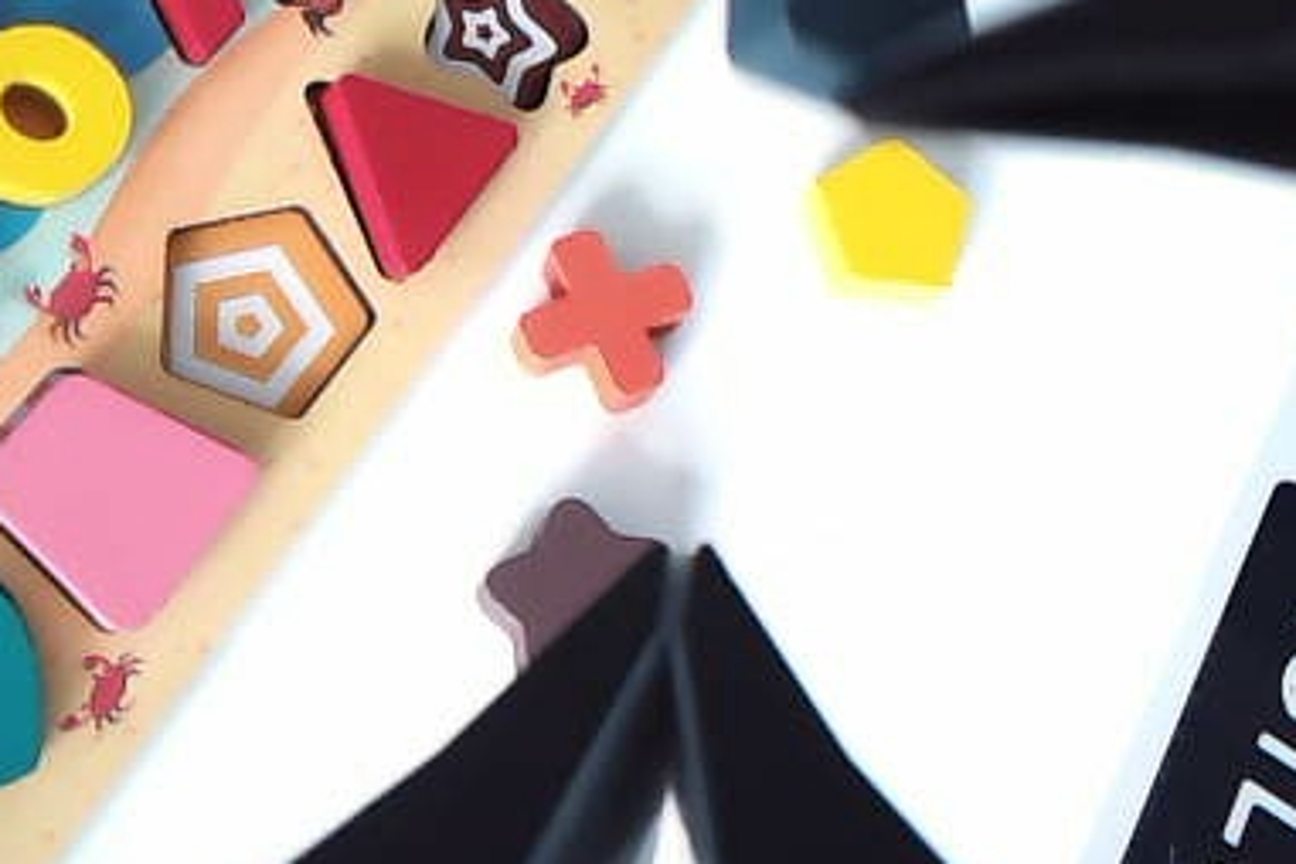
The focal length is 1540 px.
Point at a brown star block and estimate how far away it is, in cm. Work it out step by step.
Position in the image: (559, 569)
Opposite edges: (499, 624), (611, 525)
Size in the image = √((611 - 499)² + (624 - 525)²) = 149 px
Actual size ≈ 2.9 cm
Distance from the camera = focal length · actual size / size in the image = 1540 · 2.9 / 149 = 30.0 cm
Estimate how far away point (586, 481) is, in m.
0.313
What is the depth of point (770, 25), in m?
0.192
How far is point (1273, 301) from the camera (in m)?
0.405
